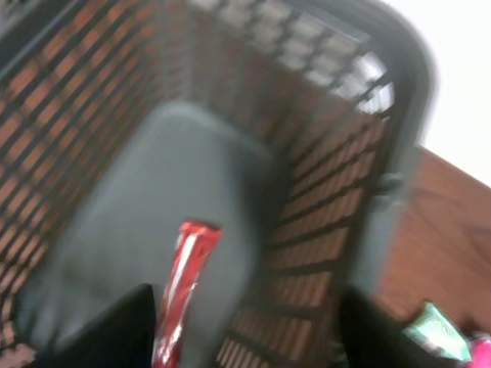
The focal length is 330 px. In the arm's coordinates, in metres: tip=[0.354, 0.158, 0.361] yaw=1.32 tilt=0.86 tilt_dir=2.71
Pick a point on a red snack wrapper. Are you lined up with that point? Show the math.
Red snack wrapper: pixel (199, 235)
Going straight down, the gripper lands at: (186, 314)
Gap right in the picture ≈ 0.010 m
Gap up in the picture ≈ 0.097 m
Picture right, in the arm's axes = (cos(yaw), sin(yaw)) = (cos(1.32), sin(1.32)) = (0.248, 0.969)
Picture up, in the arm's axes = (-sin(yaw), cos(yaw)) = (-0.969, 0.248)
Move = gap right · picture right + gap up · picture up = 0.010 · (0.248, 0.969) + 0.097 · (-0.969, 0.248) = (-0.092, 0.034) m
Target = tip + move = (0.354, 0.158) + (-0.092, 0.034) = (0.262, 0.192) m
Length of the move = √((-0.092)² + 0.034²) = 0.098 m
Lined up (within 0.02 m)? 0.098 ≥ 0.02, so no
